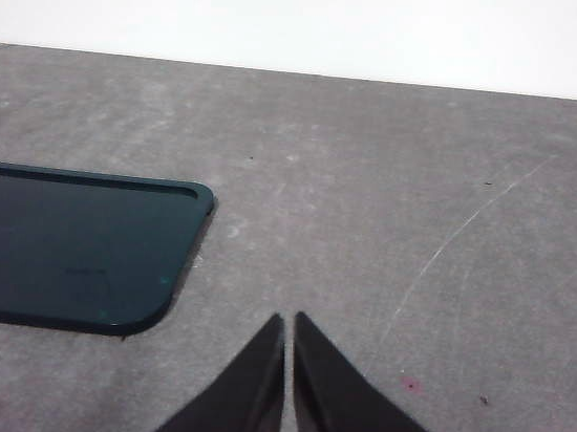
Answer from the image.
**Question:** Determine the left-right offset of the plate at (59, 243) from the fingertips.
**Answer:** 6.1 in left.

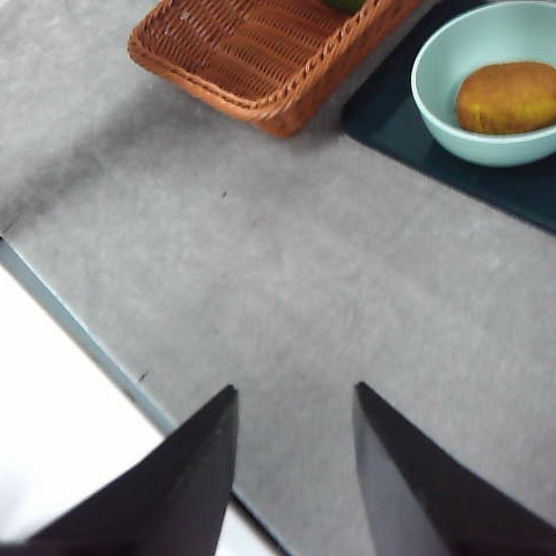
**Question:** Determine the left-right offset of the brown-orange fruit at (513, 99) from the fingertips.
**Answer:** 5.5 in right.

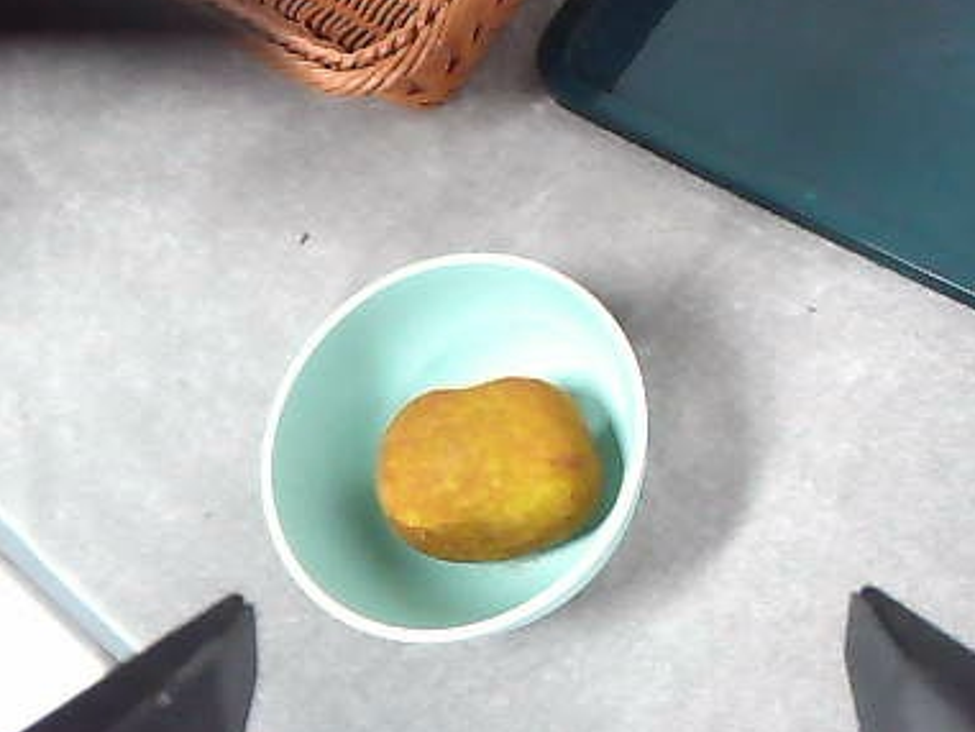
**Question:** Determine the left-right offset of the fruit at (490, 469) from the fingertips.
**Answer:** 0.7 in left.

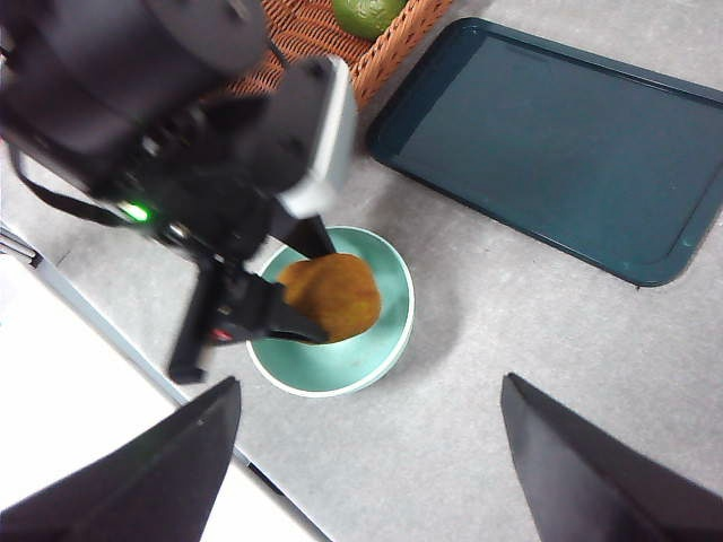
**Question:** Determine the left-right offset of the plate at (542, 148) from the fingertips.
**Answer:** 5.3 in right.

